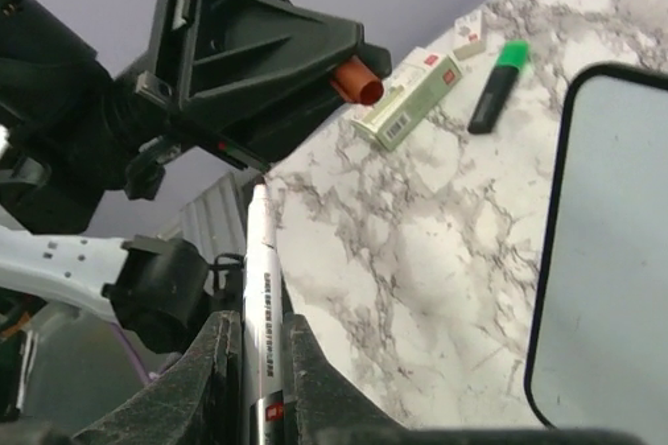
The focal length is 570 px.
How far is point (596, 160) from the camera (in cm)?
25.1
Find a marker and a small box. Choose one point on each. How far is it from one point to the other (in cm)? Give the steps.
Marker: pixel (514, 54), depth ≈ 54.9 cm
Small box: pixel (424, 78), depth ≈ 58.3 cm
Difference across the image ≈ 8.0 cm
Depth difference = 58.3 − 54.9 = 3.4 cm
Distance = √(difference across the image² + depth difference²) = √(8.0² + 3.4²) = 8.7 cm
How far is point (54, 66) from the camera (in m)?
0.300
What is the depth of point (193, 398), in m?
0.087
